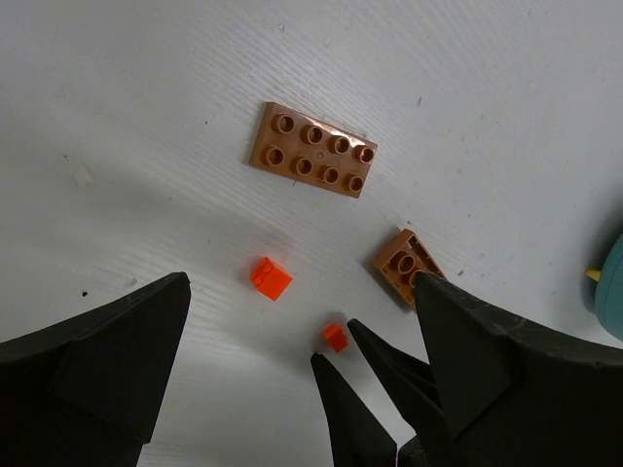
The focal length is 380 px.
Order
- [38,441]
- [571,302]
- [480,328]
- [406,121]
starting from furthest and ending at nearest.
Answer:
[571,302]
[406,121]
[480,328]
[38,441]

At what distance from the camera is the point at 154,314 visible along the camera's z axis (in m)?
0.120

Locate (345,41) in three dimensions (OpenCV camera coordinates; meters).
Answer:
(0.015, -0.099, 0.190)

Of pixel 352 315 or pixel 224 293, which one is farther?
pixel 352 315

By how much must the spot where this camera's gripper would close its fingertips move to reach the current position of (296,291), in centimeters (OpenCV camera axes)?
(-0.5, 1.5, 7.7)

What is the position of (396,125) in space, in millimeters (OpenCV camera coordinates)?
(47, -65, 218)

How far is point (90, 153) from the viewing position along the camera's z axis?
0.159 meters

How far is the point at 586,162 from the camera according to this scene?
0.997ft

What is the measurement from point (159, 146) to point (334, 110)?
0.292 feet

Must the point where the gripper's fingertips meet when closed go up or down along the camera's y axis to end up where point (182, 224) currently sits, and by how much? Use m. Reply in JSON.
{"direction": "up", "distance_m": 0.023}

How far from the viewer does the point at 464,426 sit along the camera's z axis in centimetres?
10.2

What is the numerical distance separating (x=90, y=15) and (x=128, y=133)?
0.147 ft

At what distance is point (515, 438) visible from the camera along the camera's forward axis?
77 millimetres

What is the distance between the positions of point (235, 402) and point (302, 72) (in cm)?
19.3

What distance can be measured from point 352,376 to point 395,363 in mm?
60

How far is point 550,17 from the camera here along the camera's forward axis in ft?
0.787

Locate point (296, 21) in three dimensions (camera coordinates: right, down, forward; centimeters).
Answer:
(-0.8, -10.2, 17.7)

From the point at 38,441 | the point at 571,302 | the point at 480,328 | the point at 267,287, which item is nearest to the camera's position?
the point at 38,441

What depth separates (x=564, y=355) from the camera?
0.217 feet

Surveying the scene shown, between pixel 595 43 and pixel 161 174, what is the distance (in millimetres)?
301

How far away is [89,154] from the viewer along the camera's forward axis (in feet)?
0.522

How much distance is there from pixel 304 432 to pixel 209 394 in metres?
0.083

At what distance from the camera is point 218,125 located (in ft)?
0.582

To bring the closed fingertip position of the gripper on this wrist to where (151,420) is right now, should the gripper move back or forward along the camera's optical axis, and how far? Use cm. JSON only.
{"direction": "back", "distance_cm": 3.2}

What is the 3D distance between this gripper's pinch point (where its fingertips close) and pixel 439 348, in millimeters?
57

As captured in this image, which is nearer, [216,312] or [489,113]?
[216,312]

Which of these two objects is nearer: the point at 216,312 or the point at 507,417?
the point at 507,417
